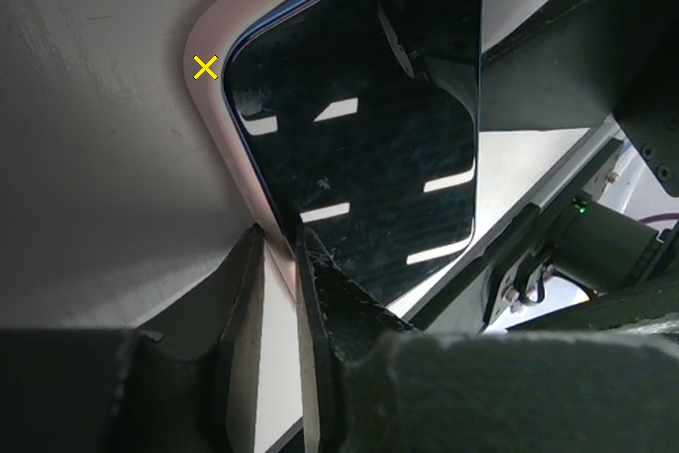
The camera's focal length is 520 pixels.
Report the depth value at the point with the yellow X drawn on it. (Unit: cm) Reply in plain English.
10 cm, roughly.
